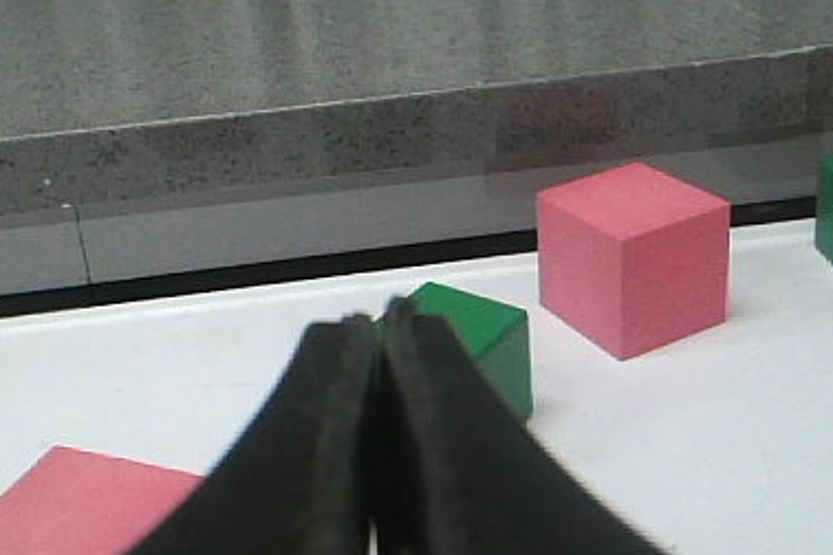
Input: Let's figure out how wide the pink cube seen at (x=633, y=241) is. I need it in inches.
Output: Roughly 3.2in.
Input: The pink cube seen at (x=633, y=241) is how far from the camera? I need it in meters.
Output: Roughly 0.452m.
